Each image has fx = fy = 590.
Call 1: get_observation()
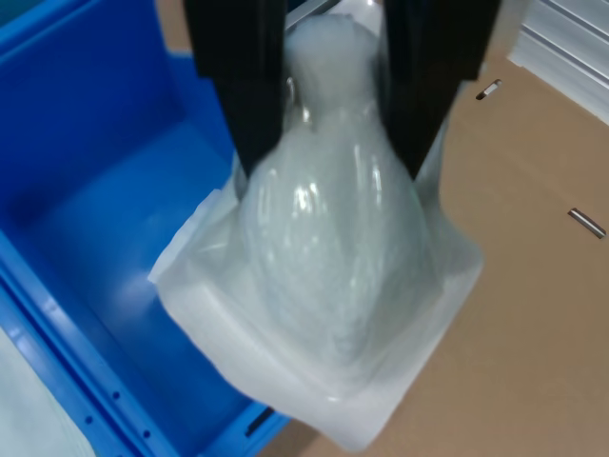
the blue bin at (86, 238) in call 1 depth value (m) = 0.38
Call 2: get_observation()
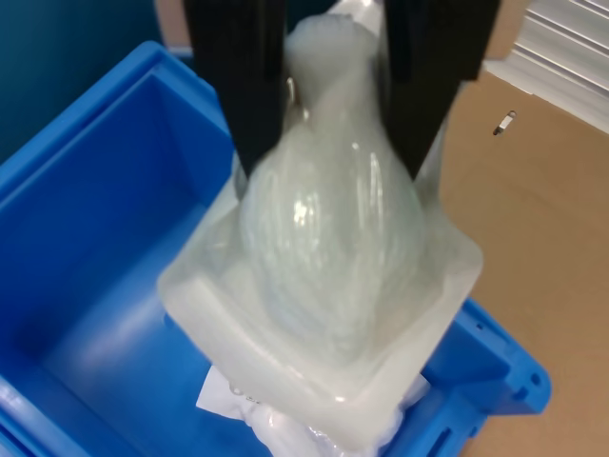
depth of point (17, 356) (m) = 0.32
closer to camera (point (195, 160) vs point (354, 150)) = point (354, 150)
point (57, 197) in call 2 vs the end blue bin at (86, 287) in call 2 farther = end blue bin at (86, 287) in call 2
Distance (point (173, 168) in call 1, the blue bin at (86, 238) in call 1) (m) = 0.07
